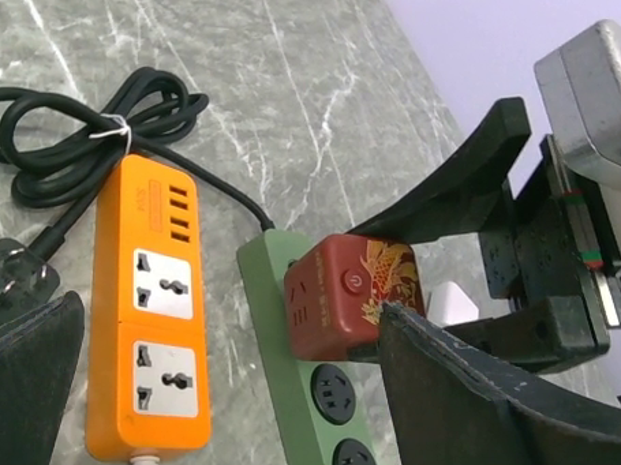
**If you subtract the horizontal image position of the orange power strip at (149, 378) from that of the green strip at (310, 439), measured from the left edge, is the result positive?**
yes

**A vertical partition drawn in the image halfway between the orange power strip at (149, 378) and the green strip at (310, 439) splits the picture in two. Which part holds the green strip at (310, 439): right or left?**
right

